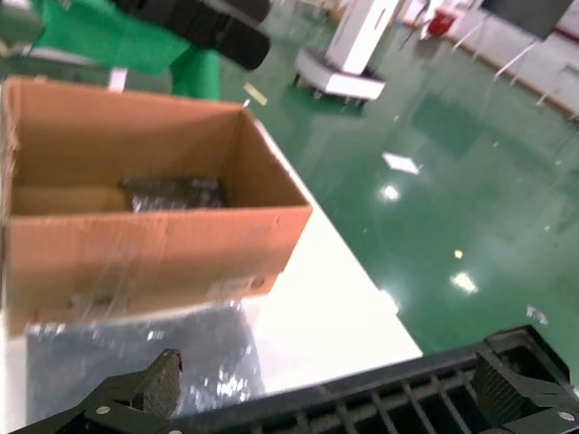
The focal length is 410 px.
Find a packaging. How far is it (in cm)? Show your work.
Position in the image: (144, 350)
Edge pixels: (27, 381), (257, 352)
Size in pixels = sqrt((257 - 27)**2 + (381 - 352)**2) = 232 px
Actual size ~ 23.5 cm
Distance from the camera = focal length * actual size / size in pixels = 410 * 23.5 / 232 = 41.5 cm
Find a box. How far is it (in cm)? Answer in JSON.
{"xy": [144, 219], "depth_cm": 38.1}
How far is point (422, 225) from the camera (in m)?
2.322
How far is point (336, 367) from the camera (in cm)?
52.6
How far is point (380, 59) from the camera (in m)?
4.991
